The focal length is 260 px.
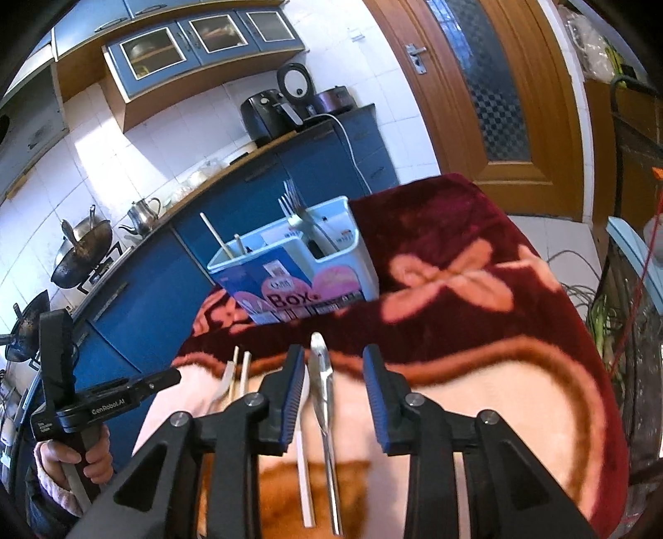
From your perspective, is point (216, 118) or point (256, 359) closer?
point (256, 359)

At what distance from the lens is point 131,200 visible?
0.84 m

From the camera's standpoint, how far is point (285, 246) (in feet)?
0.81

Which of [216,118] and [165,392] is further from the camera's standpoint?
[216,118]

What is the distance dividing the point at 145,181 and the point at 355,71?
125.4cm

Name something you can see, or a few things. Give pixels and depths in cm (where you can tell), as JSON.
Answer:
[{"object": "wooden door", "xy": [497, 83]}, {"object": "metal spoon", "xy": [325, 398], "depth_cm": 21.5}]

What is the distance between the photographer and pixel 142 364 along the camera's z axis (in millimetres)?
585

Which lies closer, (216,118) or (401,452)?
(401,452)

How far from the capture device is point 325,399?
21.4 cm

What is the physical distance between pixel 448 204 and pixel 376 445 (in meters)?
0.36

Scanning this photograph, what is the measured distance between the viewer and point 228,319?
0.43 m

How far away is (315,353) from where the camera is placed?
0.26m

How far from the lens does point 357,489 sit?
0.14 m

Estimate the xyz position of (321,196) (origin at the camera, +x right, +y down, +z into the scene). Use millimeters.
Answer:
(-46, -387, 1033)

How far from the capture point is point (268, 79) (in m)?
1.19

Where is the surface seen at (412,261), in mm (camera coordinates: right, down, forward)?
(105, -34, 319)

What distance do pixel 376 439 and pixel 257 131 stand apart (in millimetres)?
1292

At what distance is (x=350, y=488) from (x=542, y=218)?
60.04 inches
